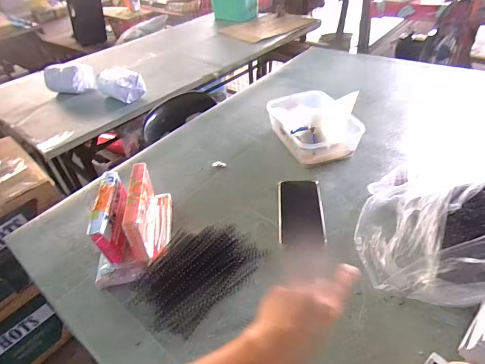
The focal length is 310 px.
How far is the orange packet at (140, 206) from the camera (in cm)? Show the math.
Edge pixels: (140, 162), (138, 261)
Physical size across the line of sight ≈ 17.1 cm
Apparent size = √((140 − 138)² + (261 − 162)²) = 99 px
Distance = focal length × physical size / apparent size = 310 × 17.1 / 99 = 53.5 cm
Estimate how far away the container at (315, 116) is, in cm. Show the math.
Edge pixels: (271, 128), (365, 128)
Physical size across the line of sight ≈ 22.8 cm
Apparent size = 365 − 271 = 94 px
Distance = focal length × physical size / apparent size = 310 × 22.8 / 94 = 75.2 cm
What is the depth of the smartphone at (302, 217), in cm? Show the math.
Edge pixels: (302, 180), (302, 246)
Physical size across the line of sight ≈ 12.4 cm
Apparent size = 246 − 180 = 66 px
Distance = focal length × physical size / apparent size = 310 × 12.4 / 66 = 58.2 cm
